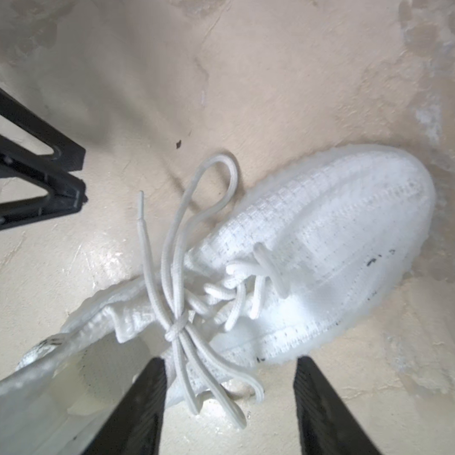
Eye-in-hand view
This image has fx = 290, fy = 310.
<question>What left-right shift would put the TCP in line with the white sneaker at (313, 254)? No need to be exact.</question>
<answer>Just about 0.05 metres to the right.</answer>
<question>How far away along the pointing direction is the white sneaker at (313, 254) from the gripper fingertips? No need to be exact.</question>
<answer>Roughly 0.07 metres.</answer>
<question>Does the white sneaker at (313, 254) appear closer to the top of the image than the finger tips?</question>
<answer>Yes.</answer>
